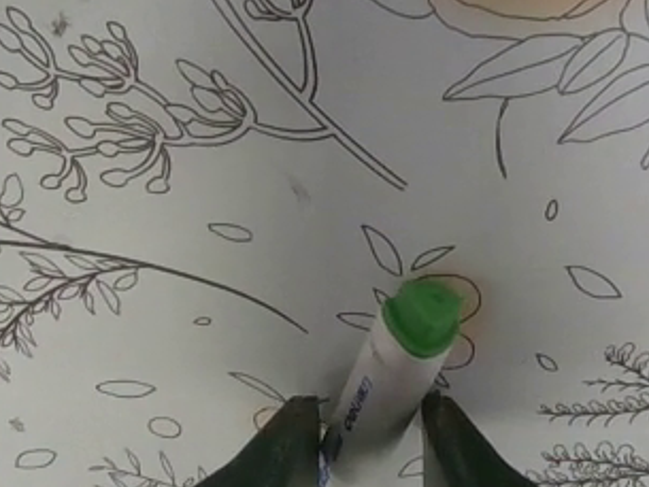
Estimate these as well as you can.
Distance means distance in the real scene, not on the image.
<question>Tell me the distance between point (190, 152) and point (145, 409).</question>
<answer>Approximately 5.7 centimeters.</answer>
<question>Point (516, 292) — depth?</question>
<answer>Depth: 13.2 centimeters.</answer>
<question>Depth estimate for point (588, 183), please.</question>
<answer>The depth is 12.0 centimeters.</answer>
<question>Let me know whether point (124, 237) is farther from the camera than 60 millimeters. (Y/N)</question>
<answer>Y</answer>
